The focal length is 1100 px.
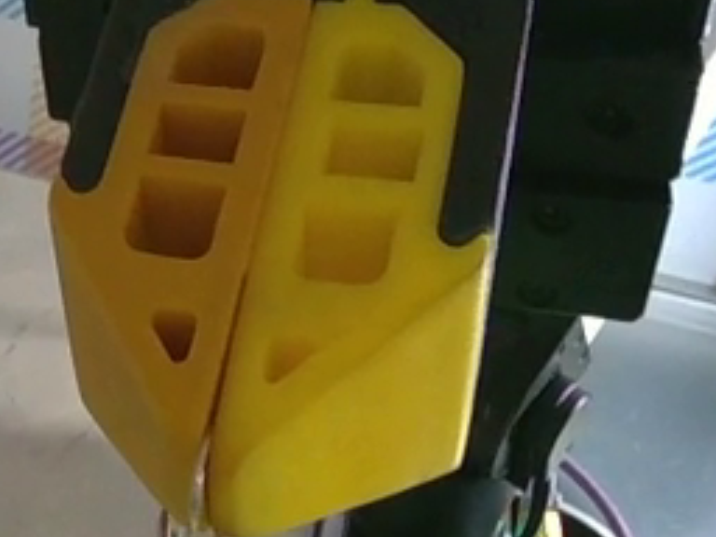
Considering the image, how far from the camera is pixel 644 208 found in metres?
0.175

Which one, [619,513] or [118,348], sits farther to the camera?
[619,513]

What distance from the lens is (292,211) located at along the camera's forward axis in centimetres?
12.0

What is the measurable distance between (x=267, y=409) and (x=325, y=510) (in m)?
0.018

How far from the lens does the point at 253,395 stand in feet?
0.358

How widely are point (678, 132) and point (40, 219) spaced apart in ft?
1.866

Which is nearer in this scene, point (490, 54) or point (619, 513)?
point (490, 54)

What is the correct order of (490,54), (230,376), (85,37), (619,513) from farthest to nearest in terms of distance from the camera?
(619,513) → (85,37) → (490,54) → (230,376)

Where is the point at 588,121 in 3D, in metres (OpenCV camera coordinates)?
(0.033, -0.022, 0.171)

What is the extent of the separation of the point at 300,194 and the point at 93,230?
0.076 feet

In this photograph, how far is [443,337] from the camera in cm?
11.7

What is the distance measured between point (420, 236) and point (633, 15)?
0.217 feet

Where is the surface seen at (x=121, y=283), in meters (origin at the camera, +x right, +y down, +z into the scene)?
(-0.025, 0.002, 0.115)

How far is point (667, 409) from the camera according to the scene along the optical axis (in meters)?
0.673

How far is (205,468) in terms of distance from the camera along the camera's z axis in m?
0.108

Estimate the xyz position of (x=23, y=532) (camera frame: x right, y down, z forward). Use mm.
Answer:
(-147, 118, 470)

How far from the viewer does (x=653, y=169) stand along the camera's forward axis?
0.174 metres

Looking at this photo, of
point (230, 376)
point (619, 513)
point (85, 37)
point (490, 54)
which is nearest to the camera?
point (230, 376)

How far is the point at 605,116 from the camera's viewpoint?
0.560ft

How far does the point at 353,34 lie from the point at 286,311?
3.8 cm

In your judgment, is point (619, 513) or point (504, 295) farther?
point (619, 513)

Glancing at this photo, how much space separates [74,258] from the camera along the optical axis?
0.386ft

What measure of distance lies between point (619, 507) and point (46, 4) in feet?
1.599
